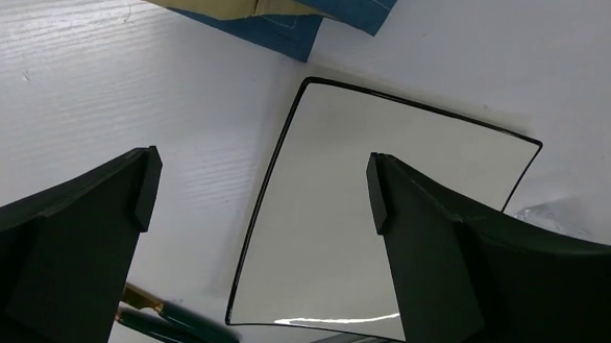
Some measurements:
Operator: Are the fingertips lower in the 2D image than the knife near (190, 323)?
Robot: No
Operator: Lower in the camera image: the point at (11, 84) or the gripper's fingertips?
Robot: The gripper's fingertips
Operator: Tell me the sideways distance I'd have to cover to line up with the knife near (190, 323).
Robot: Left: 6.8 cm
